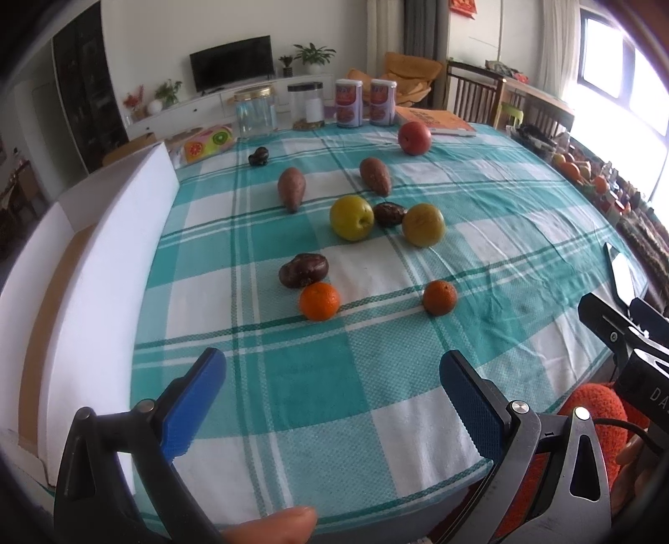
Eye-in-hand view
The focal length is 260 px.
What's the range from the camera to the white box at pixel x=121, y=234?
0.217 metres
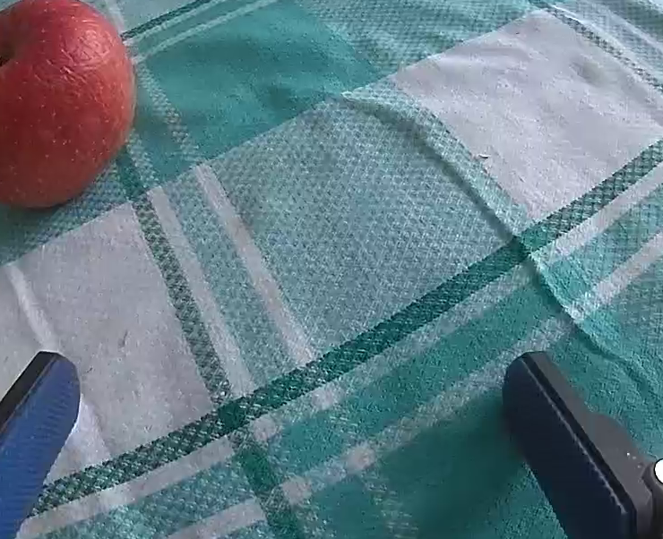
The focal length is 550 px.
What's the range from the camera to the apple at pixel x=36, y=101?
0.132 metres
